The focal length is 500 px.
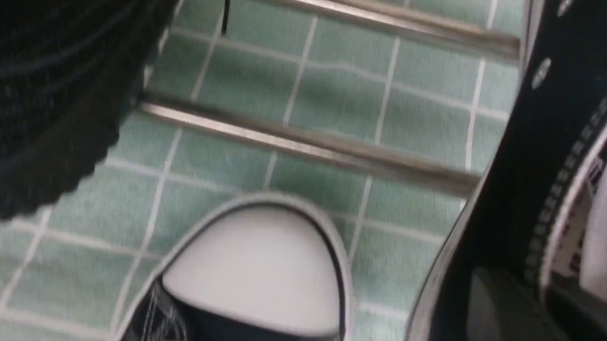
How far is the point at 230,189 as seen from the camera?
9.69 inches

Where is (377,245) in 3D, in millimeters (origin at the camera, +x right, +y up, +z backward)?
(36, -37, -243)

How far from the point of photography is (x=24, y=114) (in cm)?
13.5

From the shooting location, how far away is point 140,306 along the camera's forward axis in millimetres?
193

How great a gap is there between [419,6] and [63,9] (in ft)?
0.662

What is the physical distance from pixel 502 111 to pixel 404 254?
9.6cm

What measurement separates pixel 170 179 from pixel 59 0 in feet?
0.424

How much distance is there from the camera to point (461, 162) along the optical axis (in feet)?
0.846

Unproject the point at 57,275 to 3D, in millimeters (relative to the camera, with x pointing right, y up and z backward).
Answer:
(-113, -48, -231)

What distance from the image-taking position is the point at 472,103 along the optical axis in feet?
0.880

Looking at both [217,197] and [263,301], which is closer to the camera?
[263,301]

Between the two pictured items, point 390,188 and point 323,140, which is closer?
point 323,140

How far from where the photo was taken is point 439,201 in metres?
0.251

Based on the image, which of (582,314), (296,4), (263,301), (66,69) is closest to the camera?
(582,314)

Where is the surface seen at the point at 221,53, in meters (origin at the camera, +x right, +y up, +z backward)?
(-0.043, 0.061, -0.267)

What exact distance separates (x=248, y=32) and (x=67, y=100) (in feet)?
0.472

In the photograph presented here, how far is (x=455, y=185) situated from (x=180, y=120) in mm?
108

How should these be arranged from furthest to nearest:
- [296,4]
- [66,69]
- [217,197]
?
1. [217,197]
2. [296,4]
3. [66,69]

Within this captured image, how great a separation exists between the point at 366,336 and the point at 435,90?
5.24 inches

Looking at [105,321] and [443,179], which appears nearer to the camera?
[443,179]

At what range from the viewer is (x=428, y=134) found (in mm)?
261

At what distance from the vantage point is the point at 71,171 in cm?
16.0

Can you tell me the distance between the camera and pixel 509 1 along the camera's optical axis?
11.17 inches
